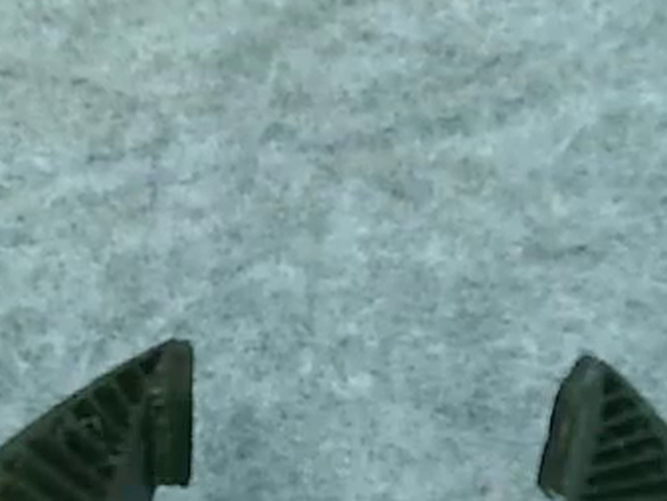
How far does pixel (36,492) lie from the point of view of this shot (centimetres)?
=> Depth: 9.2cm.
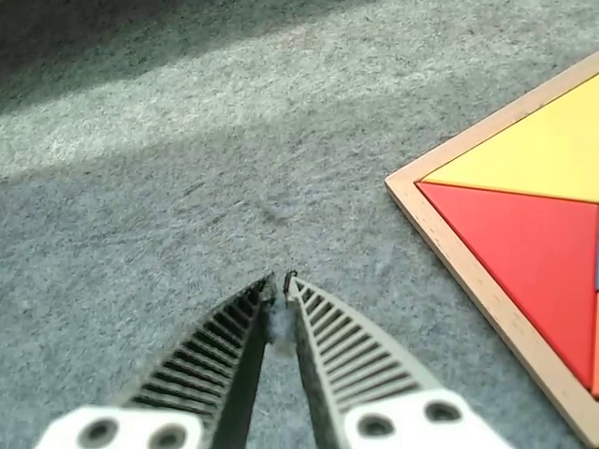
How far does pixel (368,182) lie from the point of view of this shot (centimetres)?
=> Depth: 19.9cm.
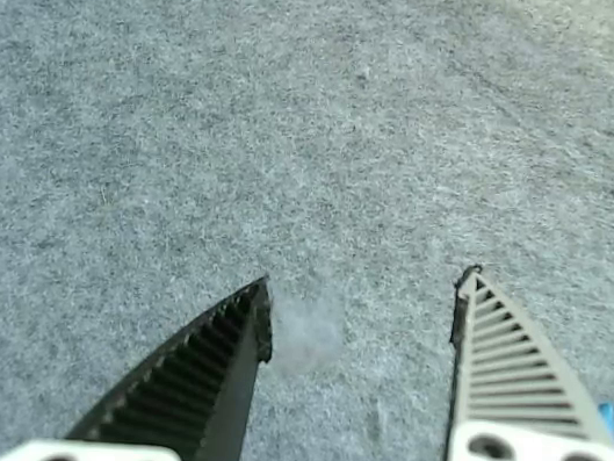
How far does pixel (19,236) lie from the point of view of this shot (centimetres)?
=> Depth: 20.1cm.
